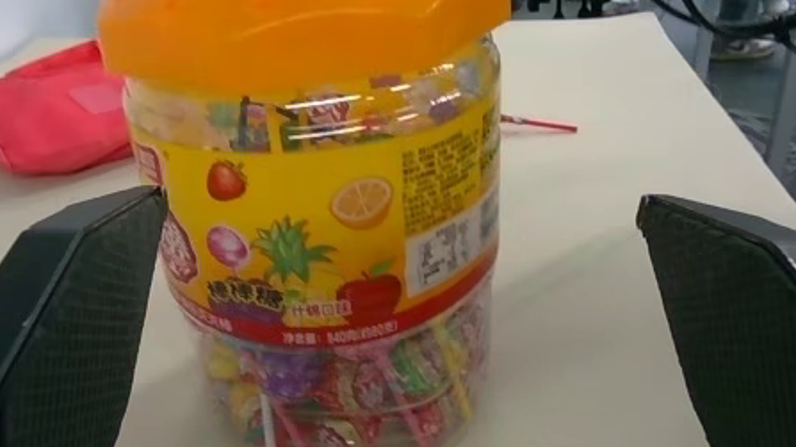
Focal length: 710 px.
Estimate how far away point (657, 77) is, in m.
0.535
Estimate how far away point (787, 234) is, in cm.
7.6
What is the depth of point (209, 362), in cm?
24.1
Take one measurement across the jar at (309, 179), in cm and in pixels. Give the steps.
Actual span ≈ 10.8 cm
Endpoints: (141, 171), (498, 189)
Span in the image = √((498 − 141)² + (189 − 171)²) = 357 px
